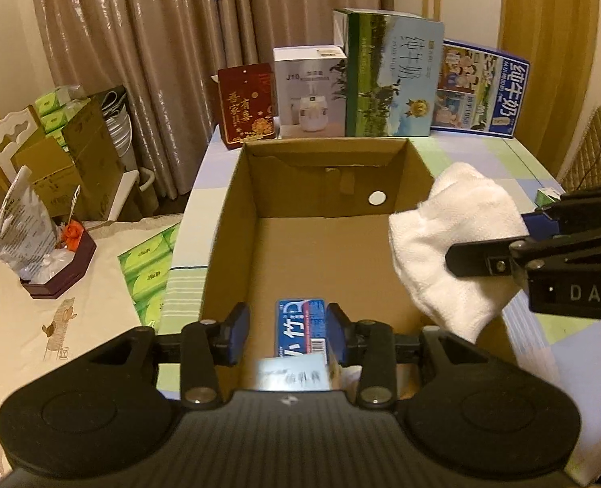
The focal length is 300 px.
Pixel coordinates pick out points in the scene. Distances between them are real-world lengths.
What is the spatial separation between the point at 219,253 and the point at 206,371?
181 millimetres

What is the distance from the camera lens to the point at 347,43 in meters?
0.45

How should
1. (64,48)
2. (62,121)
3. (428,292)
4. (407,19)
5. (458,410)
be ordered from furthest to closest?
(64,48) > (62,121) > (407,19) > (428,292) > (458,410)

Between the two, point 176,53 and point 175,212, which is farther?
point 175,212

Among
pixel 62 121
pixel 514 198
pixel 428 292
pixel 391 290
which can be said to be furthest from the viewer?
pixel 62 121

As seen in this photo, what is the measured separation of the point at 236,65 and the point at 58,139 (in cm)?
87.2

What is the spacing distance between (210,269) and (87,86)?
68.09 inches

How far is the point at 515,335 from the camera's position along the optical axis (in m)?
0.29

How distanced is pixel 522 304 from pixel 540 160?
0.86 meters

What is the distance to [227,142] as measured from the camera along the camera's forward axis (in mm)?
573

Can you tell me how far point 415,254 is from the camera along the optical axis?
16.2 cm

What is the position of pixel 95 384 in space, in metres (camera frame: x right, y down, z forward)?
(-0.049, 0.035, 0.054)

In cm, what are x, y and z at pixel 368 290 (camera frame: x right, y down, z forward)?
(8.3, 5.6, 35.3)

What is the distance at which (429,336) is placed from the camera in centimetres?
8.9

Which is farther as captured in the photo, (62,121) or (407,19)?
(62,121)

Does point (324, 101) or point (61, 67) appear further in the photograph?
point (61, 67)

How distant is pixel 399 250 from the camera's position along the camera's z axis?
0.17m

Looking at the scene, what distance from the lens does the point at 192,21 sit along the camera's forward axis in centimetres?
103.7

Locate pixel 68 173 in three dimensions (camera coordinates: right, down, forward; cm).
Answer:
(-76.7, -22.9, 75.6)

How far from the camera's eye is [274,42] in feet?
3.86

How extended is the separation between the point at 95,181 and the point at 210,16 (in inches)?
34.79

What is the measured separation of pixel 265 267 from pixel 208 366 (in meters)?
0.31

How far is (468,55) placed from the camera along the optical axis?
1.614ft
